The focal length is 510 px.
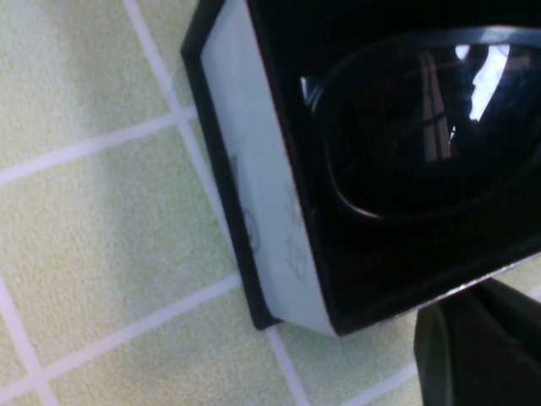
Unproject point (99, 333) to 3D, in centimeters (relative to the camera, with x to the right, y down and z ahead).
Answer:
(-3.7, 2.7, 11.4)

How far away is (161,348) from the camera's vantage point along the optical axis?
0.386 feet

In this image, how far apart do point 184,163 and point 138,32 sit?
0.110 ft

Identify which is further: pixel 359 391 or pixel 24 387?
pixel 359 391

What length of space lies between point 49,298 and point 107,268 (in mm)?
13

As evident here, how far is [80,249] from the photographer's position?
0.115 metres

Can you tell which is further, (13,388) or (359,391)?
(359,391)

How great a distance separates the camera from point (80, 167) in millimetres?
117

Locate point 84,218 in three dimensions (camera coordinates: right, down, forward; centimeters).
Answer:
(-4.1, 0.2, 11.6)

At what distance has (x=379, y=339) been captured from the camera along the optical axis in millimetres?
135

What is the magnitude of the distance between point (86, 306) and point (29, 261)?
1.6 cm

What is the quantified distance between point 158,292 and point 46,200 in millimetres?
32

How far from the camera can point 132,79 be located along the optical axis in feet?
0.403

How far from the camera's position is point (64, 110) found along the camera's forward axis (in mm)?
117

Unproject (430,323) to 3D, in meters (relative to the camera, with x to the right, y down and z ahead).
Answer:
(0.029, 0.020, 0.091)

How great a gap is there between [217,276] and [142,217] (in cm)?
2.3

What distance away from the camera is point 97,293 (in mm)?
115

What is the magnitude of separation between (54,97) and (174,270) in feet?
0.157

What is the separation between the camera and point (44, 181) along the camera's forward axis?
11.4 cm

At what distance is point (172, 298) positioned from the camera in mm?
119
